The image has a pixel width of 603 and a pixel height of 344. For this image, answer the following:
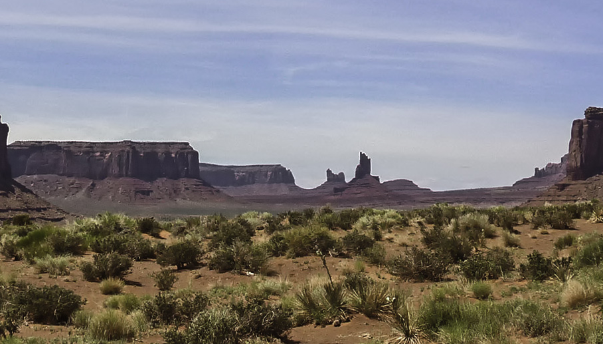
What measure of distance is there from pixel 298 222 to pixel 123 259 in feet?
51.1

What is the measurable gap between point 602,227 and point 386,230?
379 inches

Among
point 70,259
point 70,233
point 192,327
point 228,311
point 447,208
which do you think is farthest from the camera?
point 447,208

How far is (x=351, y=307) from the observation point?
1814 cm

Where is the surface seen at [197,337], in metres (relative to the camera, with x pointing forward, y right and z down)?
(12.85, -1.76, 2.77)

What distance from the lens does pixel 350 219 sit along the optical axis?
1570 inches

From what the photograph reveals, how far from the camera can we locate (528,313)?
15.1m

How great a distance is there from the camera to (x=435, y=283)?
23.0 meters

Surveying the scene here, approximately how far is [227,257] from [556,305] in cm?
1340

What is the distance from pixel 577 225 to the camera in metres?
36.1

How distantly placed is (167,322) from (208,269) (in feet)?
34.0

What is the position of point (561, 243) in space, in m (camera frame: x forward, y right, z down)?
(29.82, 10.00, 2.75)

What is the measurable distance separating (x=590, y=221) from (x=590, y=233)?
5.70 m

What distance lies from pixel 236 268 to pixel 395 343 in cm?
1375

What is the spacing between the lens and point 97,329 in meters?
16.5

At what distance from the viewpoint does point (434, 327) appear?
14.8 metres

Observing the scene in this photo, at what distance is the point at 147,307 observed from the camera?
18.5 meters

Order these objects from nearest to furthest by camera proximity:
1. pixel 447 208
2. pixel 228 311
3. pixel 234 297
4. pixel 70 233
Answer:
1. pixel 228 311
2. pixel 234 297
3. pixel 70 233
4. pixel 447 208

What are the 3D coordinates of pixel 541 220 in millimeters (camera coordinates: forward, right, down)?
(35615, 11043, 2226)

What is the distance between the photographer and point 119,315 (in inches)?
672

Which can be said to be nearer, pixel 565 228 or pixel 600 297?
pixel 600 297

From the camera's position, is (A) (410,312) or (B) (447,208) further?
(B) (447,208)

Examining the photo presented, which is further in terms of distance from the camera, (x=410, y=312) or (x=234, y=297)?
(x=234, y=297)
